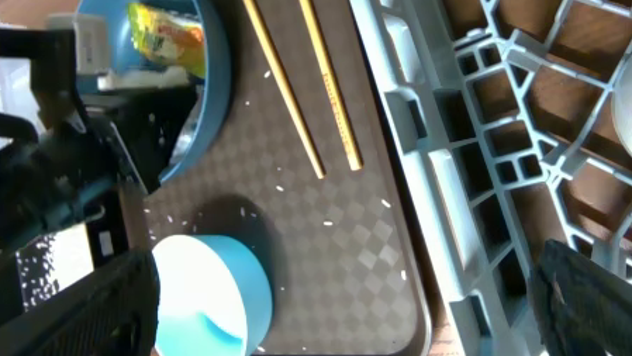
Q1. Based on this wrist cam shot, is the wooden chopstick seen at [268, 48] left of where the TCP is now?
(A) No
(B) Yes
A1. (B)

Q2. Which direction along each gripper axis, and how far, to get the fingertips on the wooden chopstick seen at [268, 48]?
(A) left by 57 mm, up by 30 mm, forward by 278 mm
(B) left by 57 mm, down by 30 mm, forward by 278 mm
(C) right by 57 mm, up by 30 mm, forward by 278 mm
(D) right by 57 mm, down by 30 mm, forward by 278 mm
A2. (B)

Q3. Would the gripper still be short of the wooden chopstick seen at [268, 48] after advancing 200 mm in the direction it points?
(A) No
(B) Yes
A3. (B)

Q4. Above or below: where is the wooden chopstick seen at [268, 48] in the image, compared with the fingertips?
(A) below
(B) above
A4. (B)

